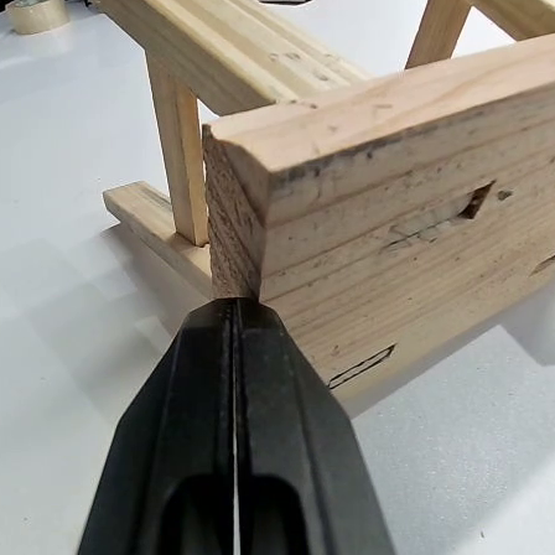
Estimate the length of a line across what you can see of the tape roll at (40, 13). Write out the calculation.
Actual size ~ 11.2 cm
Edges: (10, 20), (65, 5)
Apparent size = sqrt((65 - 10)**2 + (20 - 5)**2) = 57 px
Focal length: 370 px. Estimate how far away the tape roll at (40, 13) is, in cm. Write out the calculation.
Distance from the camera = focal length * actual size / apparent size = 370 * 11.2 / 57 = 72.7 cm
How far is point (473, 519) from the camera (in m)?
0.16
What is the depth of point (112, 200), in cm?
30.2
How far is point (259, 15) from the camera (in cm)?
13.3
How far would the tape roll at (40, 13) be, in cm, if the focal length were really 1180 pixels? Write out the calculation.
Distance from the camera = focal length * actual size / apparent size = 1180 * 11.2 / 57 = 231.9 cm
